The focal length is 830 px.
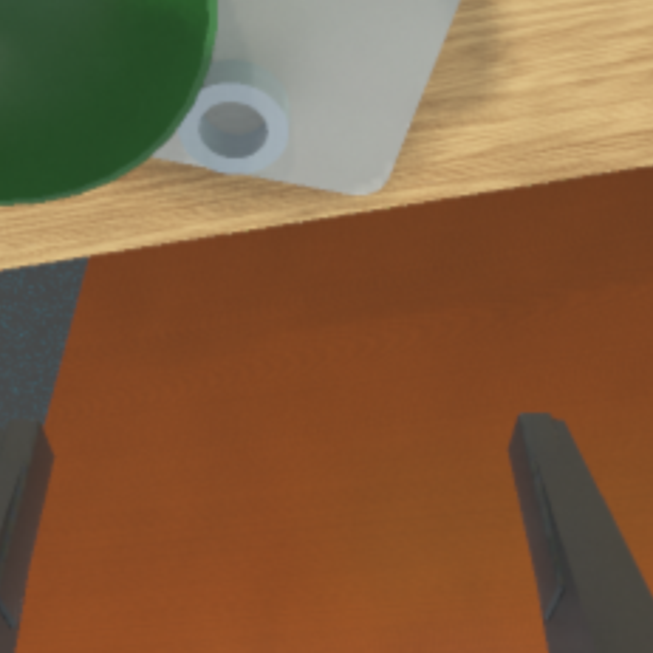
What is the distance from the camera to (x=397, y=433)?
71.6 cm

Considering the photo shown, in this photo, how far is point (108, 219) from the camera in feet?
1.445

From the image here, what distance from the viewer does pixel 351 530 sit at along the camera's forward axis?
668mm

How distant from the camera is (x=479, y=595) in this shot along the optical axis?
2.024 ft
